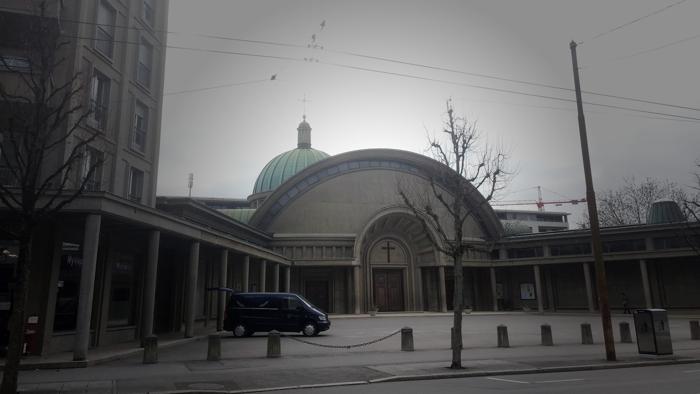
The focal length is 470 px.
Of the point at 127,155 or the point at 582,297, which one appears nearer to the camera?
the point at 127,155

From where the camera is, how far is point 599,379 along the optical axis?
11.1 m

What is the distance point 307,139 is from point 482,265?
30.3m

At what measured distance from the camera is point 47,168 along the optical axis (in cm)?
1606

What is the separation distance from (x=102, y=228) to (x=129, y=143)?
4.24 m

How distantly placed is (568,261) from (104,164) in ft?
122

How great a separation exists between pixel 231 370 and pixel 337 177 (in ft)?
112

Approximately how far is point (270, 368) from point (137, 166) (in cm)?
1225

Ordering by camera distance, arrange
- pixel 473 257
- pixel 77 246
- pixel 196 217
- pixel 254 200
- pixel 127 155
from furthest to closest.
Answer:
pixel 254 200 > pixel 473 257 > pixel 196 217 > pixel 127 155 > pixel 77 246

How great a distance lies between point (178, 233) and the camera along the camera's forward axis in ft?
64.6

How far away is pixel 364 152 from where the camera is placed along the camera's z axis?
47.7 m

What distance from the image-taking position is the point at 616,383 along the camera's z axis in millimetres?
10547

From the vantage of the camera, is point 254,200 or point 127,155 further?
point 254,200

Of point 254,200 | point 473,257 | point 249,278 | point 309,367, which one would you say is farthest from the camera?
point 254,200

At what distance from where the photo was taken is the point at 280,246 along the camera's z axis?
42719mm

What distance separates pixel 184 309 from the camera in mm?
26188

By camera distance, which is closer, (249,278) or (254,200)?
(249,278)

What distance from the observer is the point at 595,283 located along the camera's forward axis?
144ft

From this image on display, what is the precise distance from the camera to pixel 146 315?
58.0 feet

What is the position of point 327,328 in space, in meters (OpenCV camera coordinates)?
(-1.08, 6.22, 22.41)

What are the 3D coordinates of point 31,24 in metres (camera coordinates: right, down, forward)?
(-7.90, -4.27, 11.73)

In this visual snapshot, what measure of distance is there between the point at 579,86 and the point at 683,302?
95.3 ft

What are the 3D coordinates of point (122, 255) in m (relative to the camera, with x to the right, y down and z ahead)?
(-9.47, 2.44, 19.72)
